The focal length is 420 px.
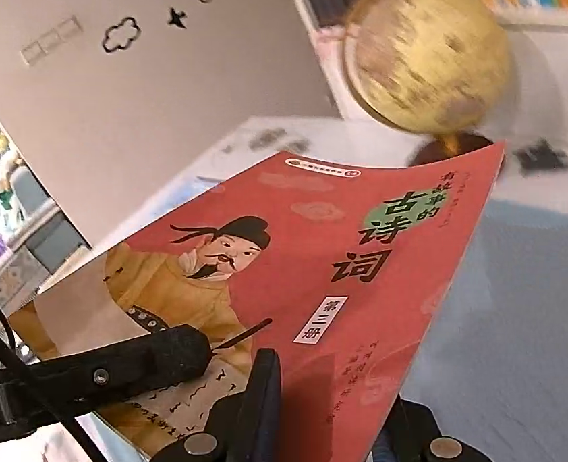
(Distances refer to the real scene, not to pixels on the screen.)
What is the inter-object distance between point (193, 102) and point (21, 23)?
85.6 centimetres

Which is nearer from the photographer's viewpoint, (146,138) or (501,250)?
(501,250)

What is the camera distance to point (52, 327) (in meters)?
0.154

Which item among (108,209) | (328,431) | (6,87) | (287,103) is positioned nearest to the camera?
(328,431)

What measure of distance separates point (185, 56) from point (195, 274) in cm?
175.3

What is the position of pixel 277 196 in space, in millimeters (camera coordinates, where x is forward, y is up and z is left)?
(229, 19, 4)

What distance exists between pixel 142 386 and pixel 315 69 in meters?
2.256

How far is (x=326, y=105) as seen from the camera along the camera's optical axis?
2.277 metres

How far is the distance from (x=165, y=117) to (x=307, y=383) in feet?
5.790

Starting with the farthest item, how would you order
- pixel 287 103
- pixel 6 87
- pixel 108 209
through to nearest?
pixel 287 103 → pixel 108 209 → pixel 6 87

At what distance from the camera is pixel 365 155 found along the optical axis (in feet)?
2.159

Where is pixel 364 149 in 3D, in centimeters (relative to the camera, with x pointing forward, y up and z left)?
(67.8, 13.7, -13.3)

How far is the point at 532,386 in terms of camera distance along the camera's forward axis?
26.8cm

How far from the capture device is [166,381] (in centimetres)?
12.9

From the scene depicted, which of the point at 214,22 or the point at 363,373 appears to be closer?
the point at 363,373

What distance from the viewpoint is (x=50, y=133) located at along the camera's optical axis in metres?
1.422

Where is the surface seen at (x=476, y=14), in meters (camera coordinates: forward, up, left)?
(0.368, 0.236, -0.199)

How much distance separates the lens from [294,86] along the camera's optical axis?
2.109 meters

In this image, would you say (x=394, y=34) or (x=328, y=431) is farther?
(x=394, y=34)

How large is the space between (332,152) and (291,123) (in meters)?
0.215

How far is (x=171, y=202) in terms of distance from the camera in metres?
0.837

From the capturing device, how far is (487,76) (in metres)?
0.389

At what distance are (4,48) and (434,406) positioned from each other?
1707 mm
